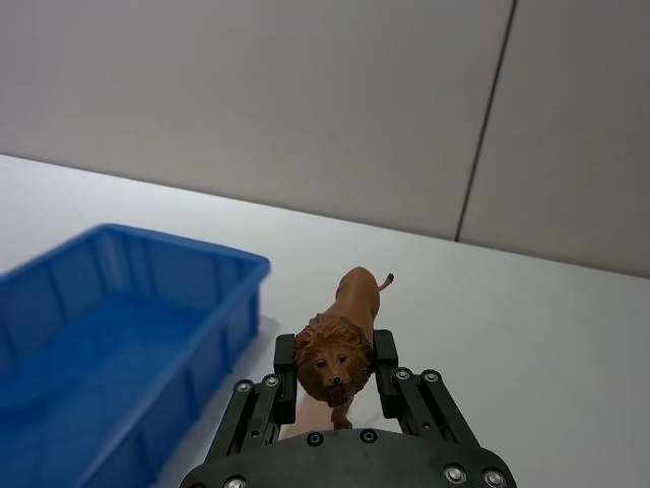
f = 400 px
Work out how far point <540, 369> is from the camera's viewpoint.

Approximately 13.7 inches

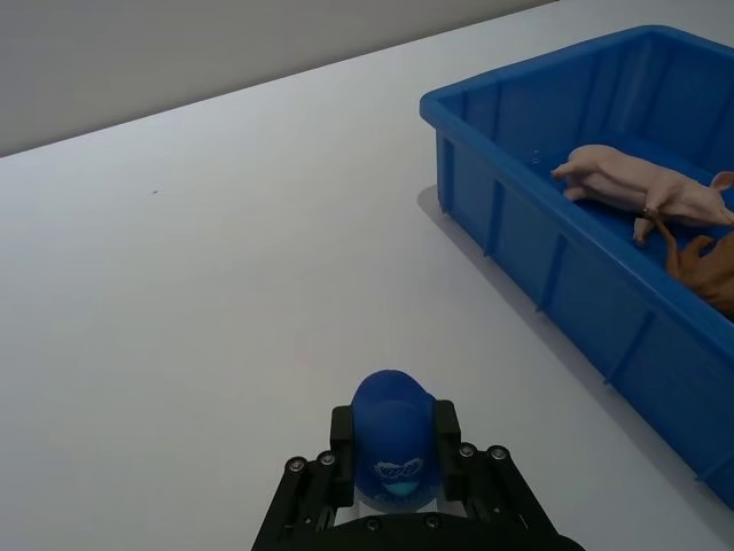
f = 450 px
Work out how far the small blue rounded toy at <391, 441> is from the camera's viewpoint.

Approximately 5.9 inches

